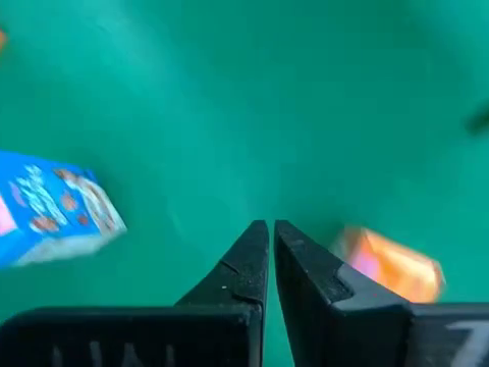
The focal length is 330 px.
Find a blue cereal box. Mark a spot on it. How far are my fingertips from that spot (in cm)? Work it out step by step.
Where the fingertips would meet: at (277, 239), depth ≈ 10.9 cm
Blue cereal box: at (33, 214), depth ≈ 22.1 cm
Ahead = object depth - fingertip depth = 22.1 - 10.9 = 11.2 cm
Right of the fingertips ≈ -15.3 cm
Down from the fingertips ≈ 0.3 cm
Total distance = √(ahead² + right² + down²) = √(11.2² + (-15.3)² + 0.3²) = 19.0 cm
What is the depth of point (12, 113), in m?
0.362
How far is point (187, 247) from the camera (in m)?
0.307
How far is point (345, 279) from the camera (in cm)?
6.8
